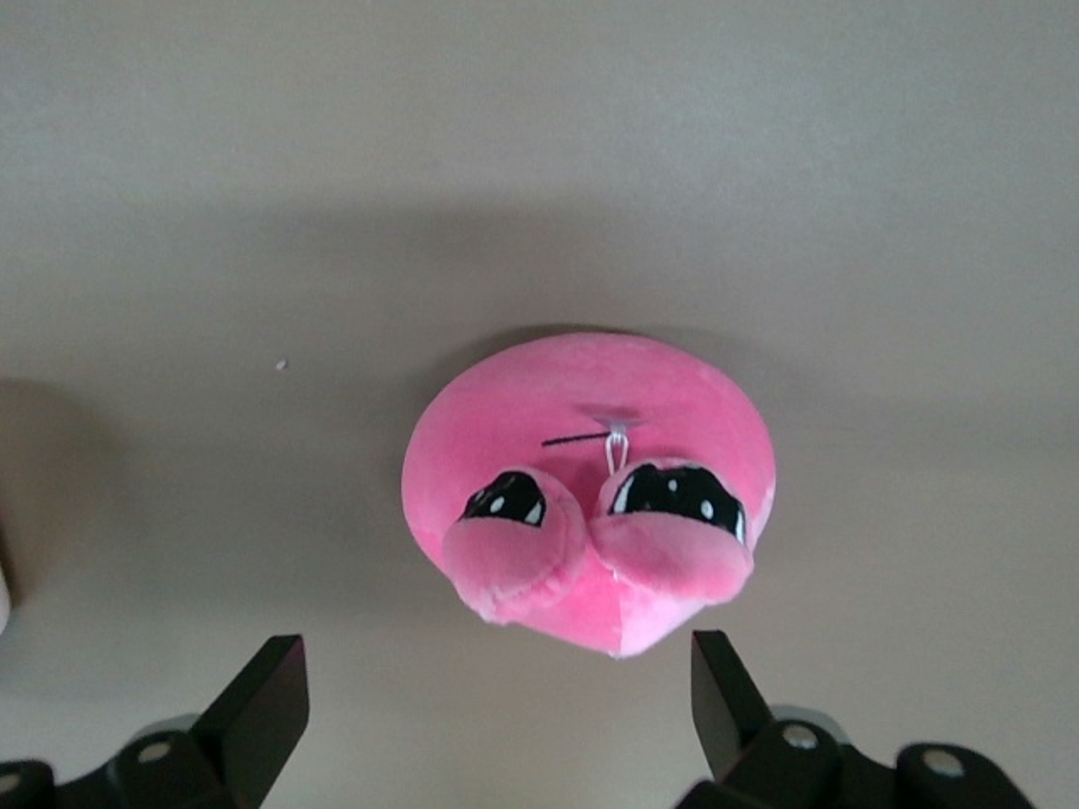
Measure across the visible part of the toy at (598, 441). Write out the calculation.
Real size ≈ 14.4 cm
Endpoints: (546, 634), (628, 336)
Size in the image = √((628 − 546)² + (634 − 336)²) = 309 px
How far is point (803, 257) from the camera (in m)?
0.358
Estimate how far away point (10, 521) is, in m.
0.459
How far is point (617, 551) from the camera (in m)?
0.226
